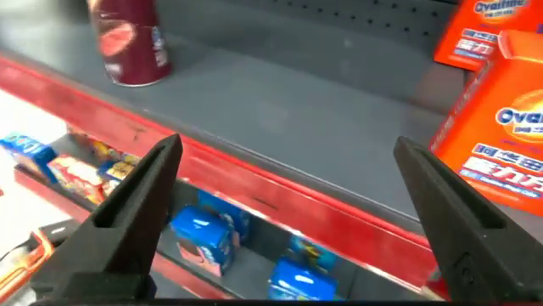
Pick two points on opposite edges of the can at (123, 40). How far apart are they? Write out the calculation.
Real size ≈ 5.6 cm
Endpoints: (99, 47), (159, 31)
Size in pixels = √((159 - 99)² + (47 - 31)²) = 62 px
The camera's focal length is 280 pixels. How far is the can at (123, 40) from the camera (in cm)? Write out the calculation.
Depth = focal length × real size / size in pixels = 280 × 5.6 / 62 = 25.3 cm
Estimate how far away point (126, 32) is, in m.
0.242
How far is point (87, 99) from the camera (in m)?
0.268
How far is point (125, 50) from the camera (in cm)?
25.2
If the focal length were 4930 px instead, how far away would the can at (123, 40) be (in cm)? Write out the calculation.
Depth = focal length × real size / size in pixels = 4930 × 5.6 / 62 = 445.3 cm
